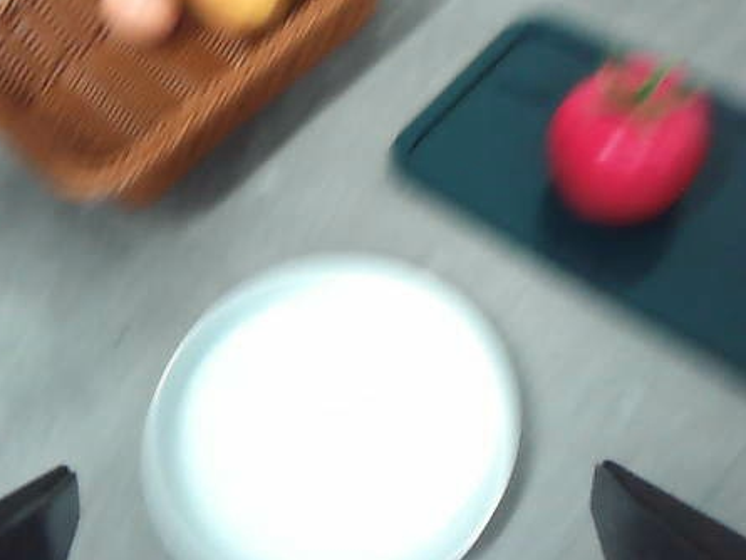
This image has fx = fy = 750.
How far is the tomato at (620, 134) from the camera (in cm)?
38.5
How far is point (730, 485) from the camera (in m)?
0.35
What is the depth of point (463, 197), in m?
0.45
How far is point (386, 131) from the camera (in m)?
0.48
